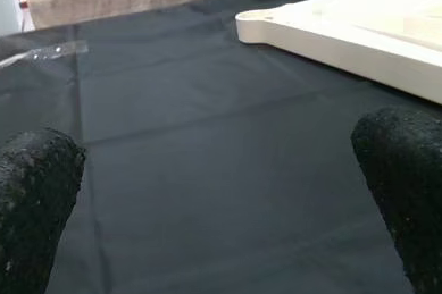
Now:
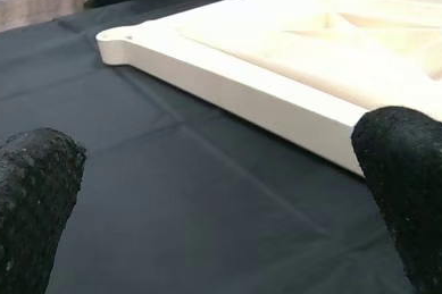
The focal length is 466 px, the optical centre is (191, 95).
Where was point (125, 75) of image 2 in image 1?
[260, 53]
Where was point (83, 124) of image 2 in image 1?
[228, 88]
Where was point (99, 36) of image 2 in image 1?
[239, 17]
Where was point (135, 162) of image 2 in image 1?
[281, 120]
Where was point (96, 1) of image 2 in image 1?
out of view
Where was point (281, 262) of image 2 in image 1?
hidden
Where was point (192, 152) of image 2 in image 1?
[333, 116]
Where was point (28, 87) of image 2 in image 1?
[173, 58]
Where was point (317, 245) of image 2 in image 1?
out of view
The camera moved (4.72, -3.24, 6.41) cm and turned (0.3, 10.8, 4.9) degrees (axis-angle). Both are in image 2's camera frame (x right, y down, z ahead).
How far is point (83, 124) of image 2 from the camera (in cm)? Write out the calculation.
Match in image 1: (228, 88)
Lens distortion: small
With the camera's turn undone = (228, 88) rotated by (-0.3, -10.8, -4.9) degrees = (139, 91)
Shift in x = 139 - 83 = 56 px
Pixels from centre = 139 - 191 = -52 px
Depth = (focal length * move right - pixels from centre * move ahead) / shift = (466 * 4.72 - (-52) * 6.41) / 56 = (2199.52 - (-333.32)) / 56 = 2532.84 / 56 = 45.2 cm
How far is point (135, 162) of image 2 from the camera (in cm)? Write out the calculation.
Match in image 1: (281, 120)
Lens distortion: small
With the camera's turn undone = (281, 120) rotated by (-0.3, -10.8, -4.9) degrees = (194, 118)
Shift in x = 194 - 135 = 59 px
Pixels from centre = 194 - 191 = 3 px
Depth = (focal length * move right - pixels from centre * move ahead) / shift = (466 * 4.72 - 3 * 6.41) / 59 = (2199.52 - 19.23) / 59 = 2180.29 / 59 = 37.0 cm
